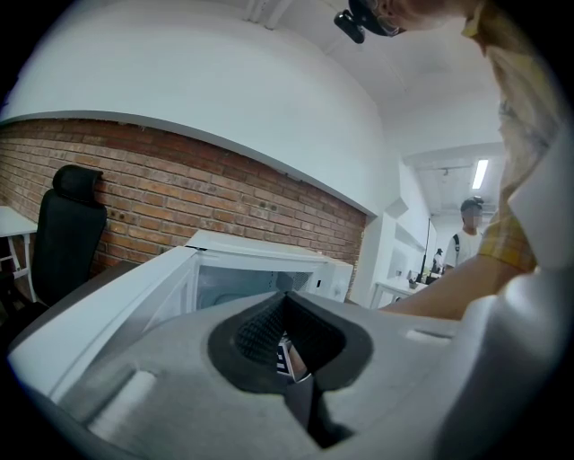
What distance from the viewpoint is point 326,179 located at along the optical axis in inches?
33.84

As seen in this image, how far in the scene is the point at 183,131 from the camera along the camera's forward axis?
1.574ft

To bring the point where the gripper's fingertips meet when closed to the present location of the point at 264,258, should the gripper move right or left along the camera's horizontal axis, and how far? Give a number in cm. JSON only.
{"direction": "left", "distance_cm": 5.6}

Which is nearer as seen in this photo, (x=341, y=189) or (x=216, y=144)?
(x=216, y=144)

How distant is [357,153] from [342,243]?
0.83 meters

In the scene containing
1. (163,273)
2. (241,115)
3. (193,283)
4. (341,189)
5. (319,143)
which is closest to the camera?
(163,273)

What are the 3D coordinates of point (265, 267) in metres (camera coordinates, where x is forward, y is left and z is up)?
(0.287, 0.048, -0.085)

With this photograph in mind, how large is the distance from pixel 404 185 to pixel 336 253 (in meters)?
1.05

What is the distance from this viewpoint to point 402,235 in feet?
6.24

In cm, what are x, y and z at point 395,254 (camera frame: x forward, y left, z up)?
(200.6, -193.6, -46.9)

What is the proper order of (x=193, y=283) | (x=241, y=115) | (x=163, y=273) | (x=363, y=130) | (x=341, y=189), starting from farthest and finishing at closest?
(x=363, y=130)
(x=341, y=189)
(x=241, y=115)
(x=193, y=283)
(x=163, y=273)

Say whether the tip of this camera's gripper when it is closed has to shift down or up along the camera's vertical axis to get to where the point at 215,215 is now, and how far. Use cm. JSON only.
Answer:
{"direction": "up", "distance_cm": 12.3}

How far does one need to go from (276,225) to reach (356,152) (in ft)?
3.14

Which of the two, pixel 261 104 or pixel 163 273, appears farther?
pixel 261 104

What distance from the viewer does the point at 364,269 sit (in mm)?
1272

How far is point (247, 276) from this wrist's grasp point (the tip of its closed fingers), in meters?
0.47

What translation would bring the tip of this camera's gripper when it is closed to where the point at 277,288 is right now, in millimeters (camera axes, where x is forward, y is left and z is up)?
(400, 45, -187)

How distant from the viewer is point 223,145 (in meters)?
0.59

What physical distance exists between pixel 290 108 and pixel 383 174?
1.18 m

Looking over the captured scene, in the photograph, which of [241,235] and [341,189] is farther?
[341,189]

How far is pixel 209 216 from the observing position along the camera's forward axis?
65.6 cm

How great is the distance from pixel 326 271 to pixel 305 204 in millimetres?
646

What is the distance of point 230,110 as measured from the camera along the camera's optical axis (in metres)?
0.53

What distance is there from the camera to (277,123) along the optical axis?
2.169ft

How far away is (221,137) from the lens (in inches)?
21.10

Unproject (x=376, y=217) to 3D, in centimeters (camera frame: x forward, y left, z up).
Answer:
(126.9, -93.5, 11.0)

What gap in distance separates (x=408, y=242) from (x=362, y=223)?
2017mm
